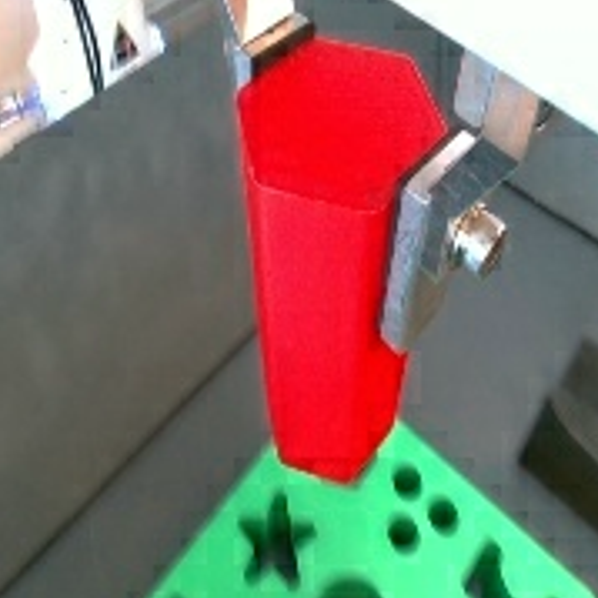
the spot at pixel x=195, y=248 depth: 19.4 inches
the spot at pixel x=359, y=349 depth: 5.2 inches
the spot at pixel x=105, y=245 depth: 17.5 inches
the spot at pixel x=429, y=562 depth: 13.9 inches
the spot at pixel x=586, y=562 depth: 15.7 inches
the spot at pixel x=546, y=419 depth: 16.0 inches
